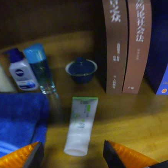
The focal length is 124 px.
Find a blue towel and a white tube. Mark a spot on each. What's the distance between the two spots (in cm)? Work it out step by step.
Blue towel: pixel (4, 124), depth ≈ 17.5 cm
White tube: pixel (80, 126), depth ≈ 21.8 cm
Gap across the image ≈ 12.5 cm
Depth gap = 21.8 - 17.5 = 4.3 cm
Total distance = sqrt(gap across the image^2 + depth gap^2) = sqrt(12.5^2 + 4.3^2) = 13.2 cm
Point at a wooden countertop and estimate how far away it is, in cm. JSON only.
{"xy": [150, 124], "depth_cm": 20.1}
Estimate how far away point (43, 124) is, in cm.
22.1
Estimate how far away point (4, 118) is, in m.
0.184
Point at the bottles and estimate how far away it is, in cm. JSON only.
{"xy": [21, 71], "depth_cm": 27.4}
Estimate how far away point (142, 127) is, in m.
0.202
